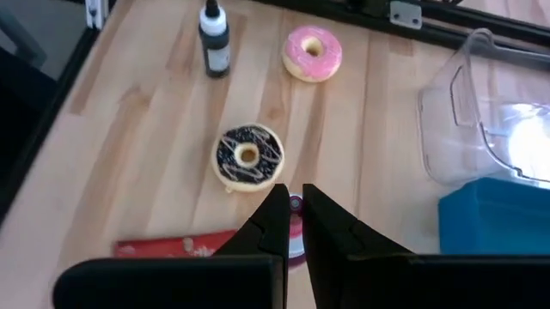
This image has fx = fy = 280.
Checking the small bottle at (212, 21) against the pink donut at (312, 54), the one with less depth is the small bottle.
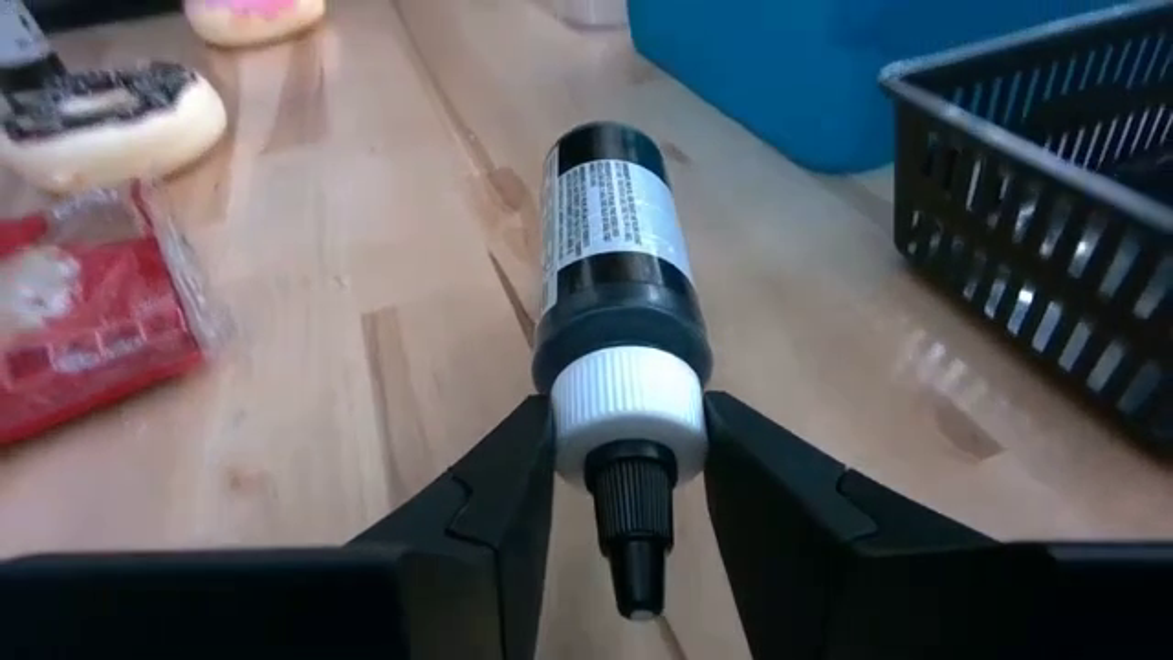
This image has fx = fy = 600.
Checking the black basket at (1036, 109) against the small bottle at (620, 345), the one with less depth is the small bottle.
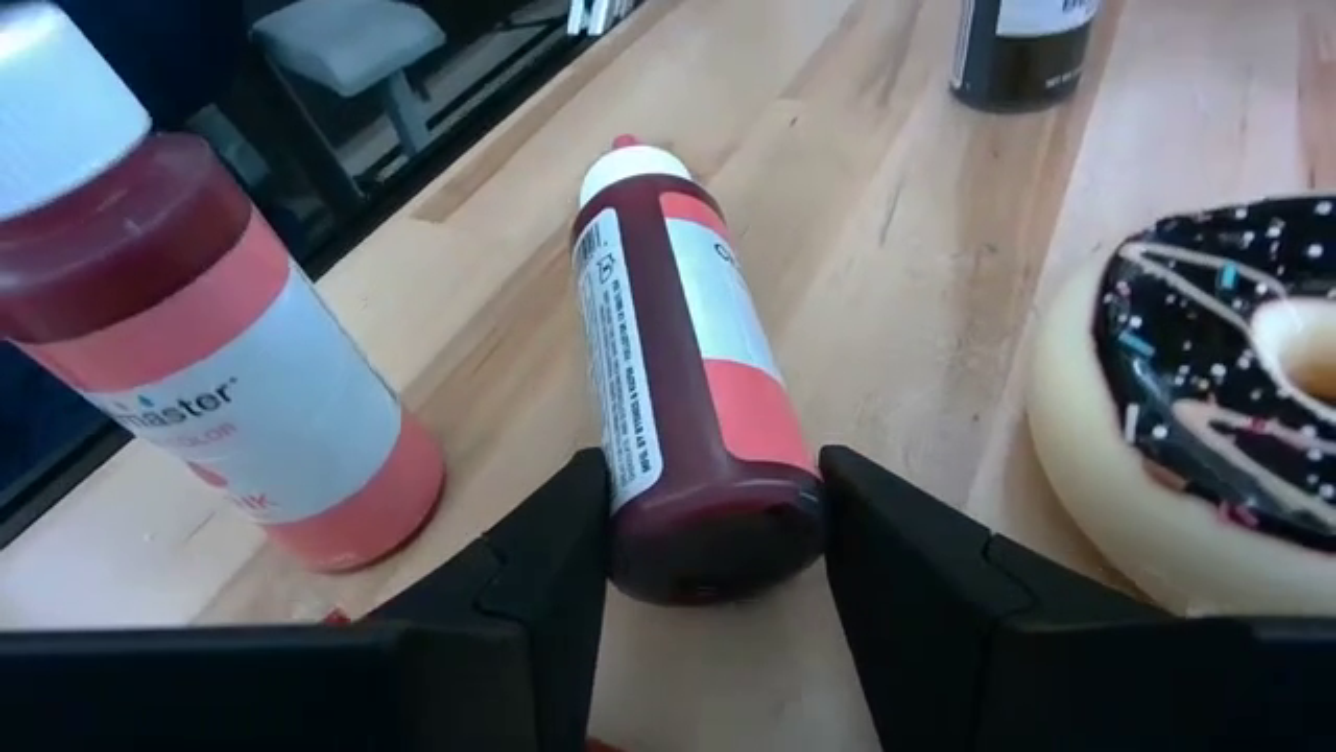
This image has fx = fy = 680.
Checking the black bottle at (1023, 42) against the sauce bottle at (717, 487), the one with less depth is the sauce bottle.
